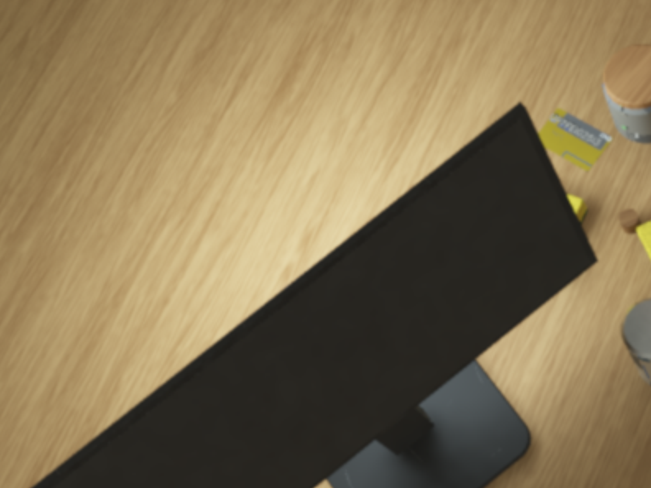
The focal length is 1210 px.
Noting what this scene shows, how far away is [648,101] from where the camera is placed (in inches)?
52.76

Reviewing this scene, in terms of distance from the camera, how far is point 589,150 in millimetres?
1453

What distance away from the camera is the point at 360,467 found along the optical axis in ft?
4.587

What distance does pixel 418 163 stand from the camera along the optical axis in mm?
1537

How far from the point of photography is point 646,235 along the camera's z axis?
4.441ft

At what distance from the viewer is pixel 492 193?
105.5 cm

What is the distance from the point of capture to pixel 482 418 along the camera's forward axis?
1.365m

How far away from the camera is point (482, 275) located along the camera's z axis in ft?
3.796
